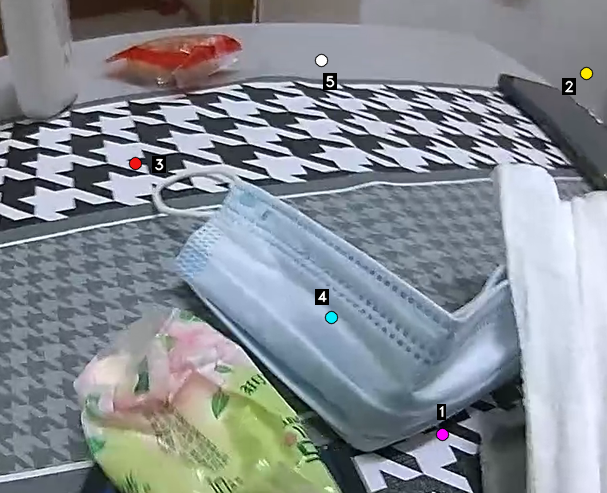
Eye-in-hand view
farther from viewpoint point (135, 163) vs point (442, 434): point (135, 163)
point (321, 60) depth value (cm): 36.8
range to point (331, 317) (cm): 13.0
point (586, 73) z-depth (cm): 164.1
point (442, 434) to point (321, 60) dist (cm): 30.8
